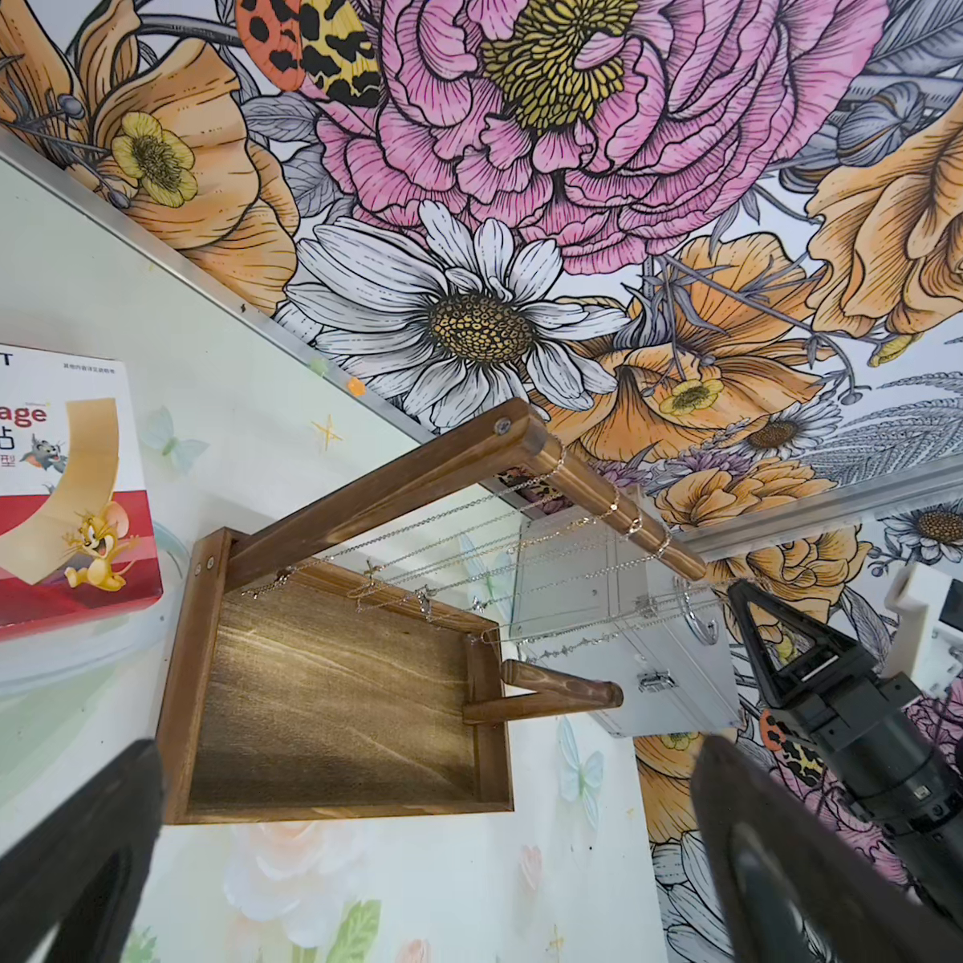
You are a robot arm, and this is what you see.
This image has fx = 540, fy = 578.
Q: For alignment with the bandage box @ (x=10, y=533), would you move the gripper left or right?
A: Left
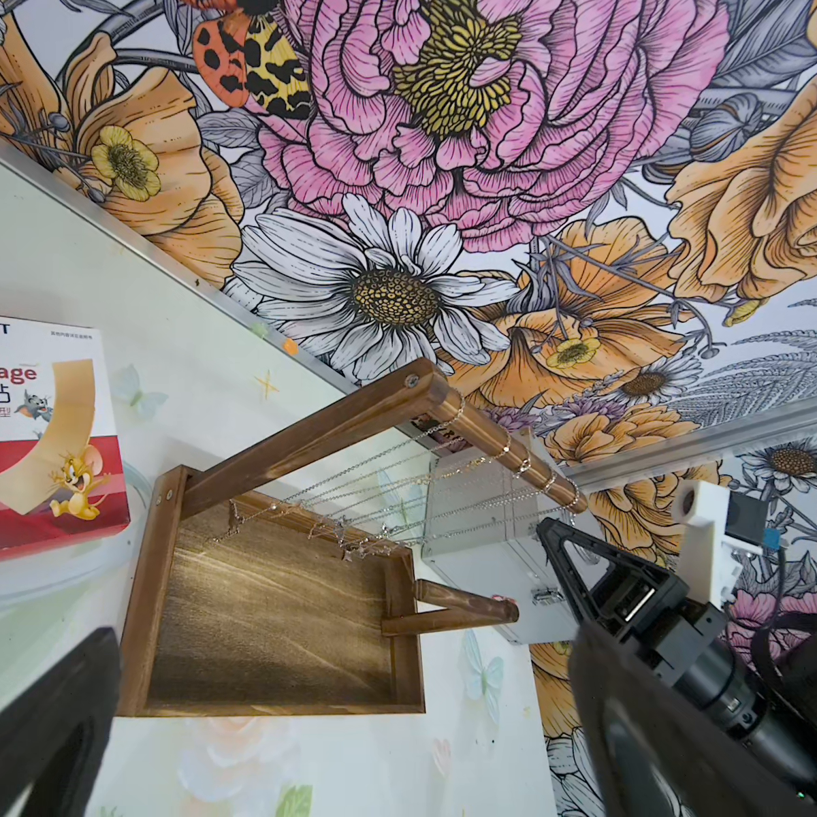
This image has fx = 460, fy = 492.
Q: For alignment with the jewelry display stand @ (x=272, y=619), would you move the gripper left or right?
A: Left
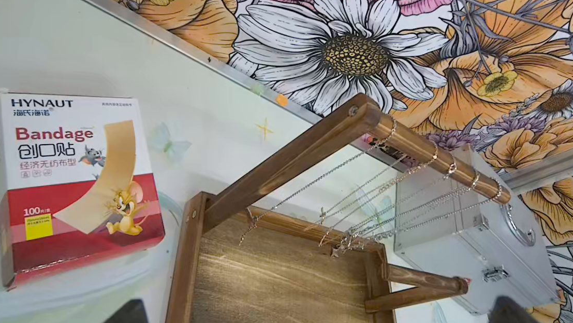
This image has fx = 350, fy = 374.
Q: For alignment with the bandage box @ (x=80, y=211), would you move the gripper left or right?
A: Left
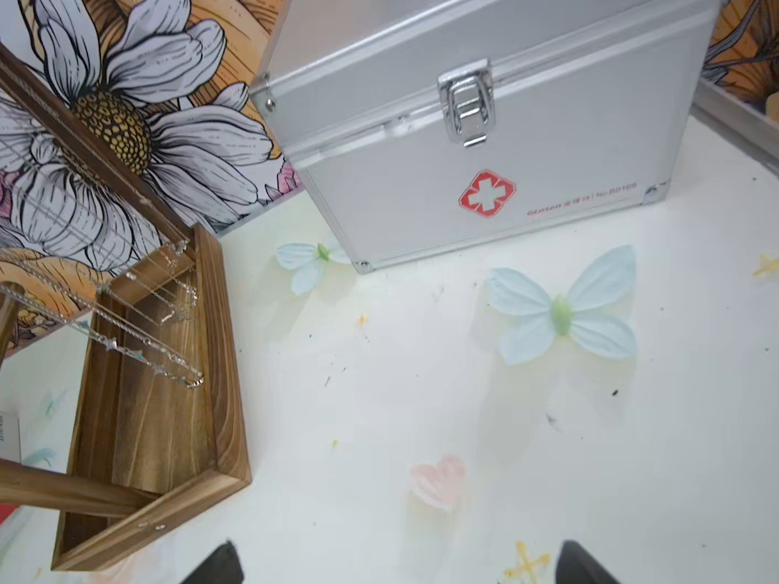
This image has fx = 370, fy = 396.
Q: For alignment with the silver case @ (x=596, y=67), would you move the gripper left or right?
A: Right
